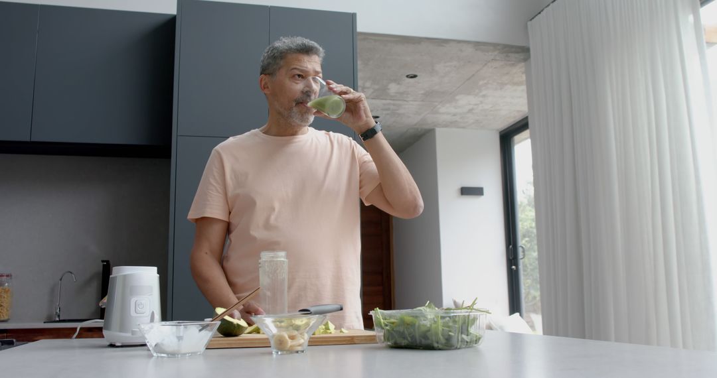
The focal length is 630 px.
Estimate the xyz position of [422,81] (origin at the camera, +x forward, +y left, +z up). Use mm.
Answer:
(4727, -481, 811)

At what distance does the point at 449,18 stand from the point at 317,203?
2500mm

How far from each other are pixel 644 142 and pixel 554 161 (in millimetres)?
767

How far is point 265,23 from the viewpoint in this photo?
10.9 ft

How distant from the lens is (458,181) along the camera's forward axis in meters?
6.06

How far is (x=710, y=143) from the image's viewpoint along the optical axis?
270 centimetres

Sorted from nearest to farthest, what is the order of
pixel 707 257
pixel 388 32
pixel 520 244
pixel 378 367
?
pixel 378 367, pixel 707 257, pixel 388 32, pixel 520 244

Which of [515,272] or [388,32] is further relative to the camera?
[515,272]

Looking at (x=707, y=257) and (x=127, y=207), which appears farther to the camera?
(x=127, y=207)

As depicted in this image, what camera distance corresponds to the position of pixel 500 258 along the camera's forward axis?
6.04 meters

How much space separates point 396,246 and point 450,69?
3.34 m

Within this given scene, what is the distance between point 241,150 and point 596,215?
7.20ft

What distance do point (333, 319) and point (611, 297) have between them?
2020 millimetres

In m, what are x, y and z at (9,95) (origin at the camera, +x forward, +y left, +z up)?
(3.15, 1.75, 0.47)

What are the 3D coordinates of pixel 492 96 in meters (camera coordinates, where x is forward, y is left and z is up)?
(5.11, -1.09, 0.75)

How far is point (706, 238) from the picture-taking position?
2.62 metres

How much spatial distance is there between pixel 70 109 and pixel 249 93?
909 mm

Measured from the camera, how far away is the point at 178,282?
294 centimetres

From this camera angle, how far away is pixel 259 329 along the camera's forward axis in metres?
1.30

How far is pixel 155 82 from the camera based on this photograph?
10.8 ft

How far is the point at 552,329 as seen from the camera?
3.81 m

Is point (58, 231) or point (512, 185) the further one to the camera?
point (512, 185)

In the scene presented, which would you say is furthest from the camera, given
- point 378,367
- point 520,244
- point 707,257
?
point 520,244
